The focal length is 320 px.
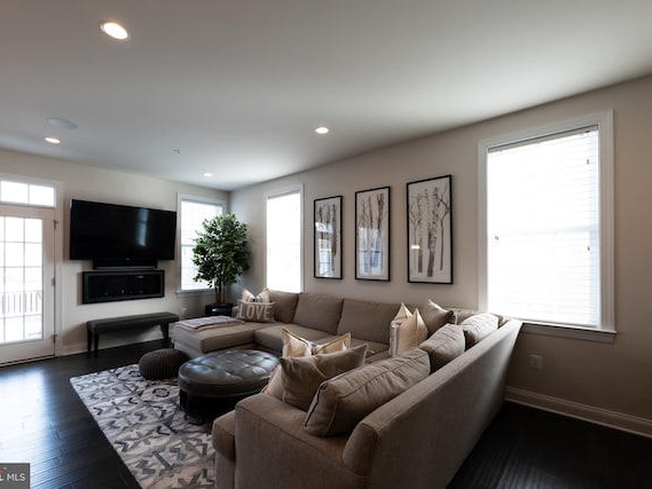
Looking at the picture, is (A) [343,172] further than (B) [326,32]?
Yes

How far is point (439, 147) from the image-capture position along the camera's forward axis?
11.7ft

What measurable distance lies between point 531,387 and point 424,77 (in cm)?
290

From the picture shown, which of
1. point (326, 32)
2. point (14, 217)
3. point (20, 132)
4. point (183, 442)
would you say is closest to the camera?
point (326, 32)

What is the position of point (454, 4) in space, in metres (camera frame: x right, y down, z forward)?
(0.70, -1.32, 1.75)

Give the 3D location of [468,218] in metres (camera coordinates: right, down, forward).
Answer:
(1.48, -0.27, 3.34)

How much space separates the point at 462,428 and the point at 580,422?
1570 millimetres

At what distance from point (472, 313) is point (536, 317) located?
22.3 inches

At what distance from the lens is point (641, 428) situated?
2.51 metres

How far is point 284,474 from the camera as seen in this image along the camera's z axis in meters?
1.28

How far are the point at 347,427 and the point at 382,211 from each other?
306 cm

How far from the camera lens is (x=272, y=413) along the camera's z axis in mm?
1426

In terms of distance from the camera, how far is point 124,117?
3063mm

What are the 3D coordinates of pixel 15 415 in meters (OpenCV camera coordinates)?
(-2.73, 1.50, 2.70)

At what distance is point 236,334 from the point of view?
381 centimetres

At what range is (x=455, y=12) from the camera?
71.2 inches

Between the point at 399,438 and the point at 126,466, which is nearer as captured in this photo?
the point at 399,438

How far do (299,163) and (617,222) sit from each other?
3531 mm

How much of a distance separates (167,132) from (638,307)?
15.2 feet

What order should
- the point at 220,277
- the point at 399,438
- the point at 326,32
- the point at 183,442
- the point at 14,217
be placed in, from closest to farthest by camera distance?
the point at 399,438
the point at 326,32
the point at 183,442
the point at 14,217
the point at 220,277

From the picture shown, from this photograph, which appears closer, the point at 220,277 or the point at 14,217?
the point at 14,217

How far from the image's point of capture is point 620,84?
8.54 ft

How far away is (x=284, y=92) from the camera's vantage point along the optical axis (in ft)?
8.71
